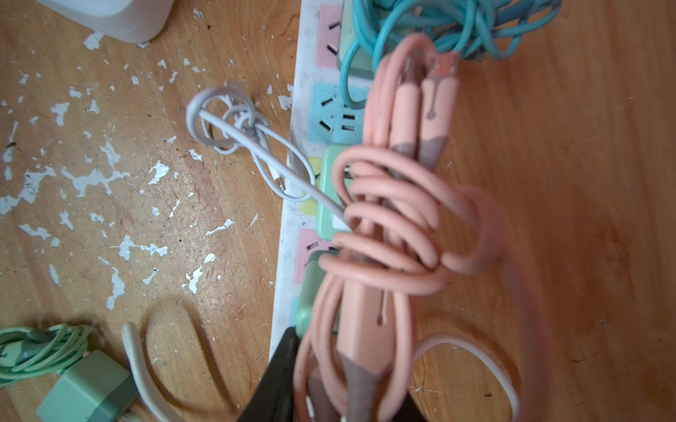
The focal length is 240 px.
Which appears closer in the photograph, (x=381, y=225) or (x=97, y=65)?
(x=381, y=225)

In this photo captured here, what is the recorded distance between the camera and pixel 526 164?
0.179 m

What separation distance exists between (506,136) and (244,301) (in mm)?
231

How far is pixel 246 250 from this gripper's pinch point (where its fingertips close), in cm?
10.8

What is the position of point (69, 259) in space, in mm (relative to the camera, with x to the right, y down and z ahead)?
(-197, 39, 179)

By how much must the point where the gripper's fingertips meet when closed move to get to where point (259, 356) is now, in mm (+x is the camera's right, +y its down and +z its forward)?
(-55, 62, 92)

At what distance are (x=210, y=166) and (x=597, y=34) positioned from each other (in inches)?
11.76

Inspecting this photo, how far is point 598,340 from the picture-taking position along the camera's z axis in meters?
0.190

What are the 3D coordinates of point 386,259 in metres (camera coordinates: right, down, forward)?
(0.013, 0.012, 0.056)

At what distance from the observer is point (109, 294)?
18.1 centimetres

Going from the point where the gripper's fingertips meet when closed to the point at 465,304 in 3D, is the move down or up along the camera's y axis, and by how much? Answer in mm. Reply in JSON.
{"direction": "down", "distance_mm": 23}

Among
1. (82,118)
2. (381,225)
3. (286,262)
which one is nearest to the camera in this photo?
(381,225)

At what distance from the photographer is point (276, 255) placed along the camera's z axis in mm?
182

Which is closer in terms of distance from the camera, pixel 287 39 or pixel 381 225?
pixel 381 225

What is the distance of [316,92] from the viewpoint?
143 mm

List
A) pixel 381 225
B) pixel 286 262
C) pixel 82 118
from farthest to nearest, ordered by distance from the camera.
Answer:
pixel 82 118, pixel 286 262, pixel 381 225

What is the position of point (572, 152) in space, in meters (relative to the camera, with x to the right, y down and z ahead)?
(0.184, -0.037, 0.179)

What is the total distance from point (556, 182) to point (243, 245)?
24.3cm

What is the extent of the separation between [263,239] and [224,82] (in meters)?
0.111

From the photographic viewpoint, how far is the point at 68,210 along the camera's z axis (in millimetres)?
177

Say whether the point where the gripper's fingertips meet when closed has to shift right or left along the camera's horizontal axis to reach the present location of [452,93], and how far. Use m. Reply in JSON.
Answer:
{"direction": "right", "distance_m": 0.031}

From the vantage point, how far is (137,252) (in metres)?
0.180

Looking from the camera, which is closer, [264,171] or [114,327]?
[264,171]

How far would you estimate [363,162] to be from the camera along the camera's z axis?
0.199ft

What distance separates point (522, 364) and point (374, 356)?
0.700ft

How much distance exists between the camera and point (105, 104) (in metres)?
0.172

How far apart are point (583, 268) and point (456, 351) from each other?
0.384ft
